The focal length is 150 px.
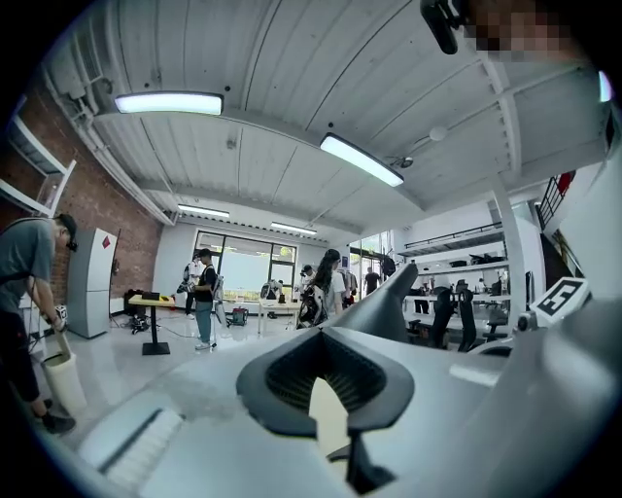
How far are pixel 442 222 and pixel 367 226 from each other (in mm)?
4390

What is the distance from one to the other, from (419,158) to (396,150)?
333 millimetres

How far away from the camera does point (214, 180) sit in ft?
6.272

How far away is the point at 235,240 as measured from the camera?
3784 millimetres

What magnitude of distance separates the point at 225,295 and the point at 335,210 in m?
3.391

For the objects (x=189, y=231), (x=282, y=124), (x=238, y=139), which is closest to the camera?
(x=282, y=124)

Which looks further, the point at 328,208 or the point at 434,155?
the point at 328,208

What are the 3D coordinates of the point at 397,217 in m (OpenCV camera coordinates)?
(1.663, -0.674, 2.592)

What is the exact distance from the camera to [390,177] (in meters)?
1.334

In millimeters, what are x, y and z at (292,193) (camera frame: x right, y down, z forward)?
(-341, -967, 2297)

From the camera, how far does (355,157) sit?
1149 millimetres

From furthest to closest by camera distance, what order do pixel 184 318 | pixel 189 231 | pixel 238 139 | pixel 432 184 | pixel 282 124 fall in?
pixel 189 231
pixel 184 318
pixel 432 184
pixel 238 139
pixel 282 124

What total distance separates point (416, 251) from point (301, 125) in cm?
225.4

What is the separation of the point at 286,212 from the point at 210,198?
4.583 feet

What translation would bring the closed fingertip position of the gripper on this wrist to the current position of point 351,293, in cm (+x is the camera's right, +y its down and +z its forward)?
(130.0, 135.6, 468.0)

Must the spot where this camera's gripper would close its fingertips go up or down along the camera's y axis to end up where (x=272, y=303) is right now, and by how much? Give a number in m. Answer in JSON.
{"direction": "down", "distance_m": 0.788}

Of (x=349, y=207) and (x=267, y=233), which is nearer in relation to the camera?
(x=349, y=207)

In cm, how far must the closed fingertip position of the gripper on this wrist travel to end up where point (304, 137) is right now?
153.2

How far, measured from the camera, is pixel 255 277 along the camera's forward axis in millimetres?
3878

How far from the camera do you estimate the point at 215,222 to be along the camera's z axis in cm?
341.6

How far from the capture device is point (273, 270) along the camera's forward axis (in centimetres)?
415.0

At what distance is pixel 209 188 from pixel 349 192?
235.4 cm

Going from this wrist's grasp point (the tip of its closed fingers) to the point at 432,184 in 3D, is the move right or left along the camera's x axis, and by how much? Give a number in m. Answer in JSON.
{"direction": "right", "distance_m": 1.733}

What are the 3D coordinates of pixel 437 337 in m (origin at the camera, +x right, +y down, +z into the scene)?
(1.088, 0.752, 0.934)

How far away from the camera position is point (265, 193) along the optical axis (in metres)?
2.303

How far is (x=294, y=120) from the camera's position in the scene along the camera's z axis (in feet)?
3.545

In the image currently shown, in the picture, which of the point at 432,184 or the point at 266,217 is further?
the point at 266,217
